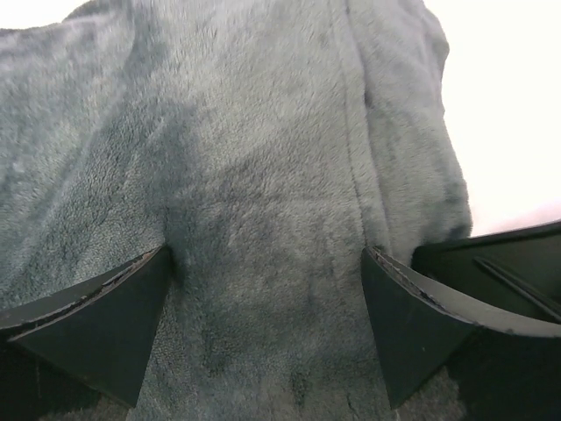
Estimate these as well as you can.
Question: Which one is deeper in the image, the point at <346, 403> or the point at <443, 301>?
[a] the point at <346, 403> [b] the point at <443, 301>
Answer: [a] the point at <346, 403>

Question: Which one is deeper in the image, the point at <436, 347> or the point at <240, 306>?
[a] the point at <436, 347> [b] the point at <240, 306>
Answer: [b] the point at <240, 306>

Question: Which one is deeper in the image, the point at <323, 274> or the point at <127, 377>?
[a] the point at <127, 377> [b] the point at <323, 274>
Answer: [b] the point at <323, 274>

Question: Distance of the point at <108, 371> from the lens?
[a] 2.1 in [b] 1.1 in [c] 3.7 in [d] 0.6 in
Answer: [c] 3.7 in

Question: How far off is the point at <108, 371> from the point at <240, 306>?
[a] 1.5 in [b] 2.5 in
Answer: [b] 2.5 in

